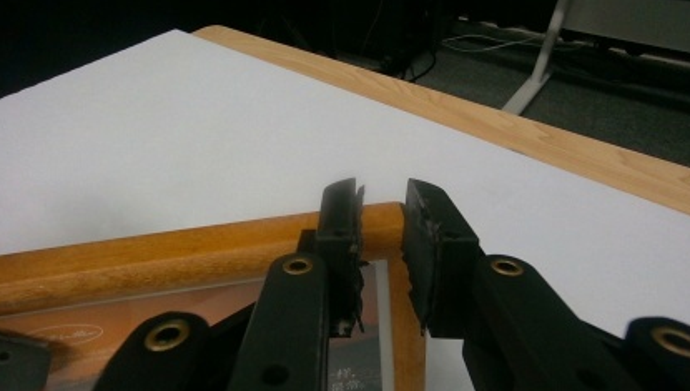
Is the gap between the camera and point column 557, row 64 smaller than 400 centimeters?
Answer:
Yes.
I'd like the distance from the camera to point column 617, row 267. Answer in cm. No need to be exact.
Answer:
Around 24 centimeters.
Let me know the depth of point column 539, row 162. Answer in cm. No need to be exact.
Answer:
Around 32 centimeters.
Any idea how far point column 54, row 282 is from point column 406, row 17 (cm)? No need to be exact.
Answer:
Around 174 centimeters.
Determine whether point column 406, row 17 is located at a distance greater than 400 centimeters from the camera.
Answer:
No.
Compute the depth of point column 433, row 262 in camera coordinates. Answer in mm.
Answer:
Around 77 millimeters.
